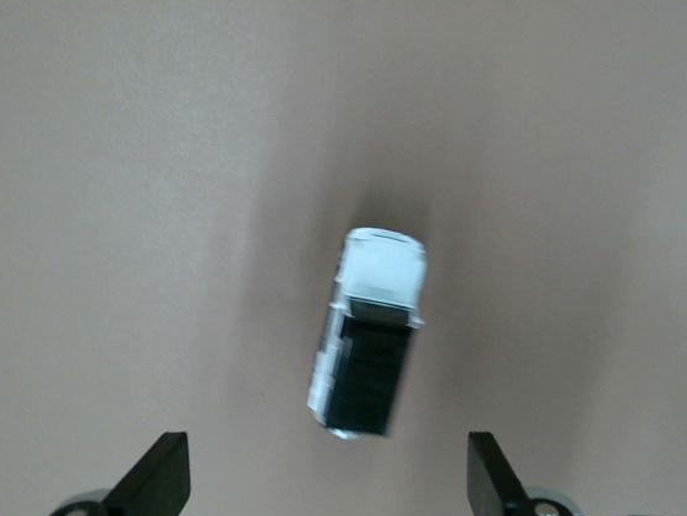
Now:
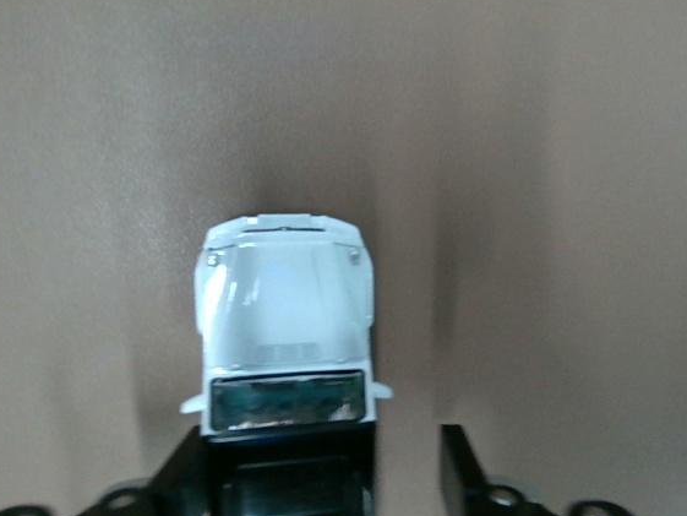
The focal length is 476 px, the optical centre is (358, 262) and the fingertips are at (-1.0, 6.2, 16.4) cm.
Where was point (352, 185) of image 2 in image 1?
[417, 221]
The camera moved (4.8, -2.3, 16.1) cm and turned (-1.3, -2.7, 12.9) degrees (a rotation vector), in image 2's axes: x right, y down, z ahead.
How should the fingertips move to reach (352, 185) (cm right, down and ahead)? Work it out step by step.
In image 1: (417, 221)
Lens distortion: small
Without the rotation = (417, 221) rotated by (1.3, 2.7, -12.9) degrees = (428, 195)
Disparity in x = 428 - 352 = 76 px
Pixels from centre = 428 - 358 = 70 px
Depth = (focal length · move right - pixels from centre · move ahead) / disparity = (476 · 4.8 - 70 · 16.1) / 76 = (2284.8 - 1127) / 76 = 1157.8 / 76 = 15.2 cm
Right of the camera = (x - centre x) · depth / focal length = (352 - 358) · 15.2 / 476 = -0.2 cm
Down from the camera = (y - centre y) · depth / focal length = (185 - 262) · 15.2 / 476 = -2.5 cm
From the fingertips = (right, down, depth) - fingertips = (-0.2, -2.5, 15.2) - (-1.0, 6.2, 16.4) = (0.8, -8.7, -1.2) cm
Between the fingers? no
